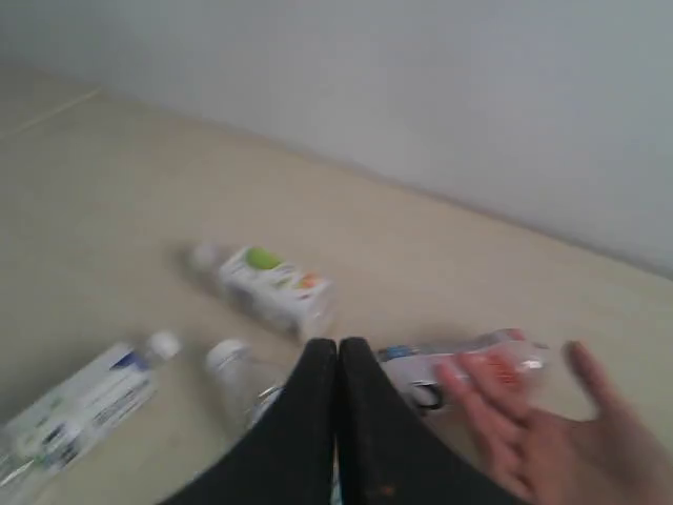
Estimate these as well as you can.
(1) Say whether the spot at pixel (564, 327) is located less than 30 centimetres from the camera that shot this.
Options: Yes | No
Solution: No
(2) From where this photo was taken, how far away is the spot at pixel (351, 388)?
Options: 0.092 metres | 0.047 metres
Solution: 0.092 metres
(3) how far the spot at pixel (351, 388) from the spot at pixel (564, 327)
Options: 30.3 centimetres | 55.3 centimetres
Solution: 55.3 centimetres
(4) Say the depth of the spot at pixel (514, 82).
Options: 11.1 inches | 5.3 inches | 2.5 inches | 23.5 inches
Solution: 23.5 inches
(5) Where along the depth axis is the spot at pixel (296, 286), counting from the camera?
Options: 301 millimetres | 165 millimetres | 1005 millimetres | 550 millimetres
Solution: 550 millimetres
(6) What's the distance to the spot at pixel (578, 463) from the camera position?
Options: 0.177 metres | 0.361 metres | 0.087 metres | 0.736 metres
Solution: 0.361 metres
